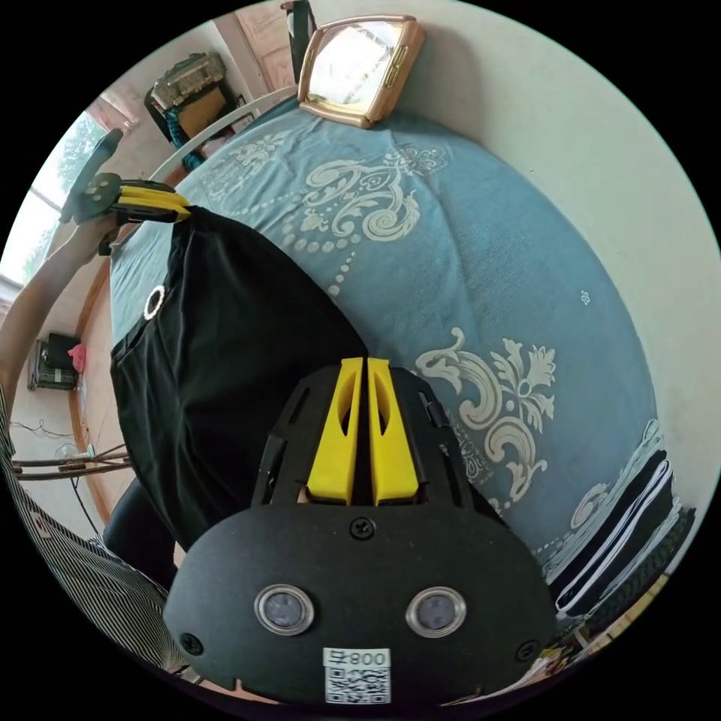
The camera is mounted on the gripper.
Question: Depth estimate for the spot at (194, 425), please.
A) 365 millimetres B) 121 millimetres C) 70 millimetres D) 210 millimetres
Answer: D

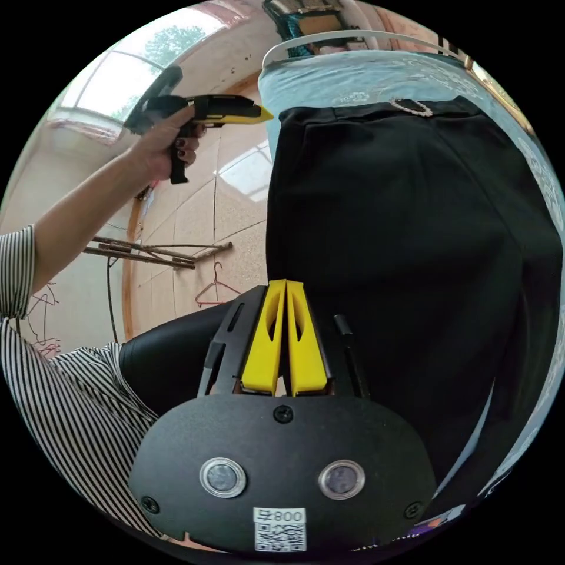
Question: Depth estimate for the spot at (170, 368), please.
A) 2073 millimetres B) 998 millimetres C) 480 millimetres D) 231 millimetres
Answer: D

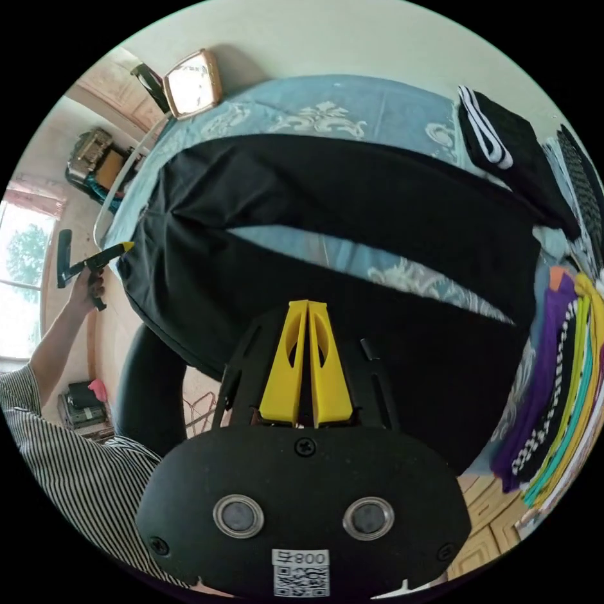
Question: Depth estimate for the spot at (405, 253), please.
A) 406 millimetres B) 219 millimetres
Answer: B

